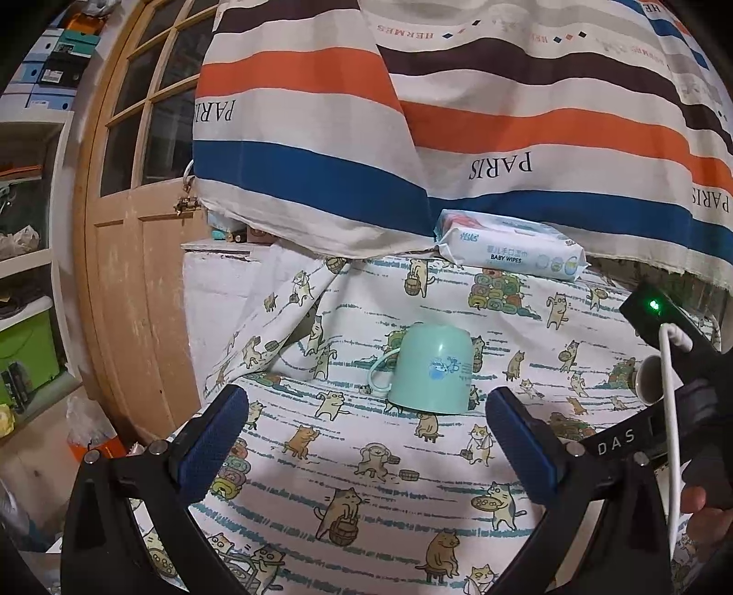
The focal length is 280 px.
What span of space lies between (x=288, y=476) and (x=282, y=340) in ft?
0.538

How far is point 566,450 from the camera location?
60 mm

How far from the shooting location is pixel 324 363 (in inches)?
14.10

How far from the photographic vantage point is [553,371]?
33.7 cm

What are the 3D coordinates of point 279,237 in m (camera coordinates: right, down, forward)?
(-0.109, -0.087, 0.339)

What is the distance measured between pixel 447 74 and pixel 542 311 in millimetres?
338

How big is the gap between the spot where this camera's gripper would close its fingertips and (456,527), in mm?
140

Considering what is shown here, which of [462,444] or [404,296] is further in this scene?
[404,296]

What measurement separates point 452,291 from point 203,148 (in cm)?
43.0

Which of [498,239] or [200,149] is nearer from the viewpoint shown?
[498,239]

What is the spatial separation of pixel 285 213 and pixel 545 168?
0.377 m

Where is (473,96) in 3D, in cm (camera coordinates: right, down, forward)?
(14.1, -27.5, 27.4)

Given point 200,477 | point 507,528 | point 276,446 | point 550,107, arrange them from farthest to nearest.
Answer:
point 550,107, point 276,446, point 507,528, point 200,477

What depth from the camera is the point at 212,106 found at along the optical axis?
0.309 meters

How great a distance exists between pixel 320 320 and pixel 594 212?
44.2cm

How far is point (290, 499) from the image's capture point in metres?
0.164

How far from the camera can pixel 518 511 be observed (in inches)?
5.91

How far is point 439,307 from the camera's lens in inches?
12.83

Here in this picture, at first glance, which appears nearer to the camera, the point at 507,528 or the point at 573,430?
the point at 507,528

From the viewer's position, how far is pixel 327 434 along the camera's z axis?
240 millimetres

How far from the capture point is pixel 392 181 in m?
0.302

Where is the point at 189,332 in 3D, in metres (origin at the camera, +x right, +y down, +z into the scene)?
(-0.296, 0.046, 0.407)

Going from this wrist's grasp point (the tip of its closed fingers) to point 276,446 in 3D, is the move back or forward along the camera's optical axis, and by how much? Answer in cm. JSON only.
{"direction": "forward", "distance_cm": 8.5}

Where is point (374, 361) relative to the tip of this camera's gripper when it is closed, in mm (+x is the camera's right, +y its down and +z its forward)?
(11, 35, 218)

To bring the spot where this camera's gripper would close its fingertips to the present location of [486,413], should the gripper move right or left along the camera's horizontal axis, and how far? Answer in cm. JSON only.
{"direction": "right", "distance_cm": 5.3}

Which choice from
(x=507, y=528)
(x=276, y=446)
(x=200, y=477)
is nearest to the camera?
(x=200, y=477)

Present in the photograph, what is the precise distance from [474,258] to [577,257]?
0.149 metres
